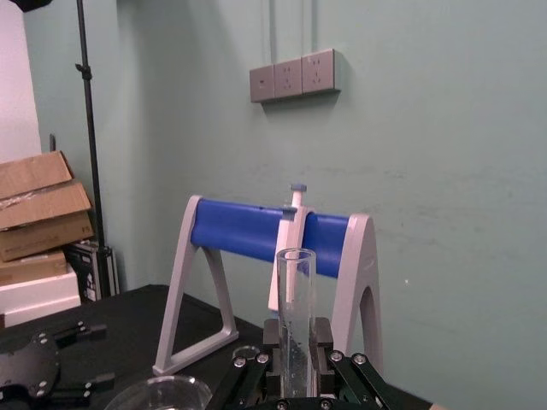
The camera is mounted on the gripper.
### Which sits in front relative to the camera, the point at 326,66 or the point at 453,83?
point at 453,83

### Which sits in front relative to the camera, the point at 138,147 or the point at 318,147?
point at 318,147

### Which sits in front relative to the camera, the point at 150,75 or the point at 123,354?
point at 123,354

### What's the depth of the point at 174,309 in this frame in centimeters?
51.2

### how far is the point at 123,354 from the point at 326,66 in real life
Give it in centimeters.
71.9

